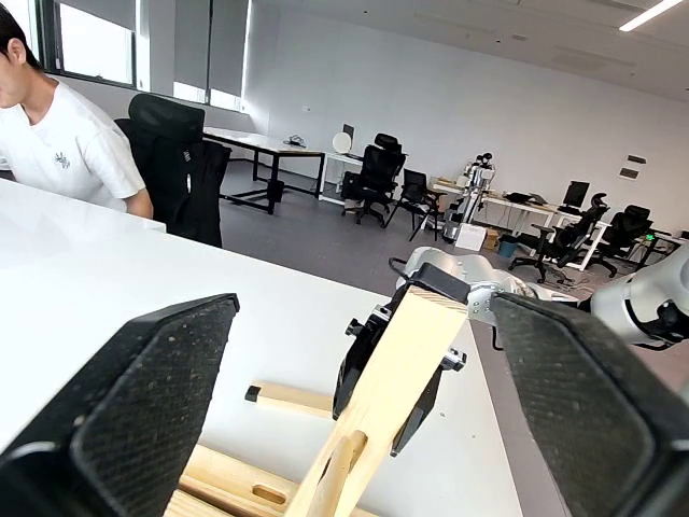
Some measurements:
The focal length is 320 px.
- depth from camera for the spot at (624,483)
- Around 0.049m.
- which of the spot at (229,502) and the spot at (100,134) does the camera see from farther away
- The spot at (100,134).
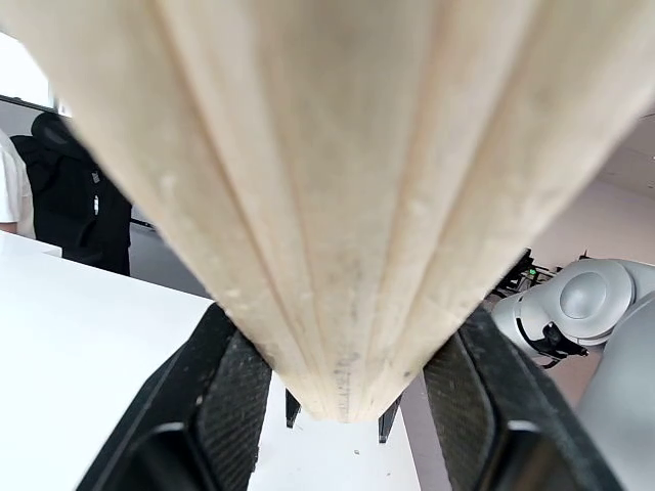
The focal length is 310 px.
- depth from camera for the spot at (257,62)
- Around 0.033m.
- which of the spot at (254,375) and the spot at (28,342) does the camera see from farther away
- The spot at (28,342).
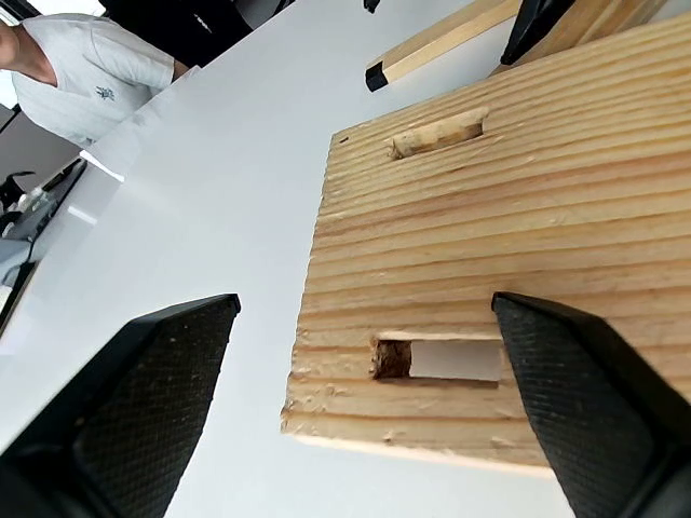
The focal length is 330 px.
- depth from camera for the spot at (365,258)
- Around 0.133m.
